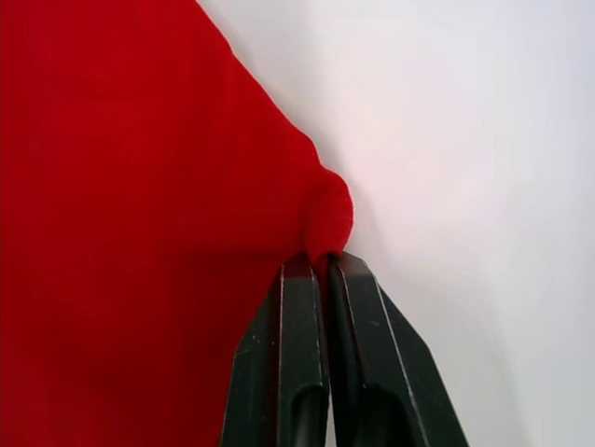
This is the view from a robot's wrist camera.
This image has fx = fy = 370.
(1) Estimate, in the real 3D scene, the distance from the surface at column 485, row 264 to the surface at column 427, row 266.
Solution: Approx. 1.5 cm
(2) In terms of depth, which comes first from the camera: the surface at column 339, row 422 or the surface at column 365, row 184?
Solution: The surface at column 339, row 422
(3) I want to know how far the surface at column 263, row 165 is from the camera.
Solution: Approx. 9.8 cm
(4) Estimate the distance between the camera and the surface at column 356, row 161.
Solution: Approx. 10.7 cm
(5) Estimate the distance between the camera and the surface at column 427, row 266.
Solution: Approx. 10.0 cm
